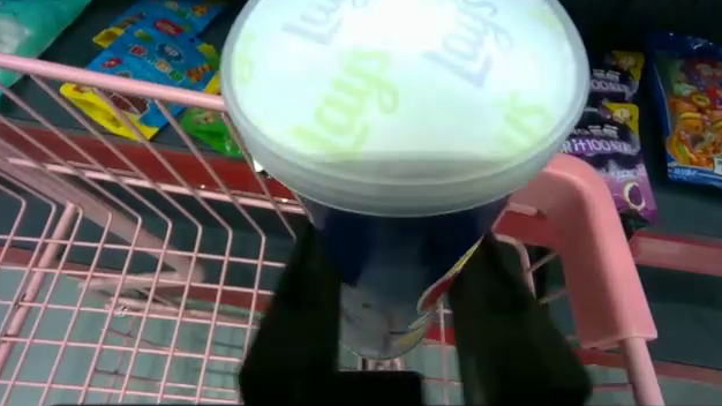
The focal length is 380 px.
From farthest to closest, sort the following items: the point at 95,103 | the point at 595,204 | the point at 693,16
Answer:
the point at 693,16 → the point at 95,103 → the point at 595,204

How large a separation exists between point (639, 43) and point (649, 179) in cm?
21.2

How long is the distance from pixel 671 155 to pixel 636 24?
0.209 meters

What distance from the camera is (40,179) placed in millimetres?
285

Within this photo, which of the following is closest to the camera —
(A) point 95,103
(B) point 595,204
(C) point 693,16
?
(B) point 595,204

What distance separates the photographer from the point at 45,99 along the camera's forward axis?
1.316 feet

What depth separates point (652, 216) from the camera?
0.388m

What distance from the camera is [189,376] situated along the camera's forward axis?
2.502 feet

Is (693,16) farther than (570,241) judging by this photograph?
Yes

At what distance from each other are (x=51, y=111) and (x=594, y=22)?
0.669 meters

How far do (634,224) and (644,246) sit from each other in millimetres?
29

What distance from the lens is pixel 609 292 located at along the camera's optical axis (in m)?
0.133

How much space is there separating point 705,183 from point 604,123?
0.385ft

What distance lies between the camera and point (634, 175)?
0.405 metres

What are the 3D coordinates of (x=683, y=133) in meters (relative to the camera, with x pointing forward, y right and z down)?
(0.417, 0.364, -0.079)

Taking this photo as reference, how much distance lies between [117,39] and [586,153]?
1.809 ft

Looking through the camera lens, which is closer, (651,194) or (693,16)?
(651,194)

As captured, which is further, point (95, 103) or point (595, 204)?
point (95, 103)

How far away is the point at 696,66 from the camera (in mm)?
468

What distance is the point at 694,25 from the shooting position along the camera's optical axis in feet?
1.612

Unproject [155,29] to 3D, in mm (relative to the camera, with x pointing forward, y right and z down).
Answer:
(456, -250, -212)

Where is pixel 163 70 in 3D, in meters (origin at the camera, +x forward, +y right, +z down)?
(0.425, -0.224, -0.150)

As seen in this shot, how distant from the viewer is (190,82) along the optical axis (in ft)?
1.412
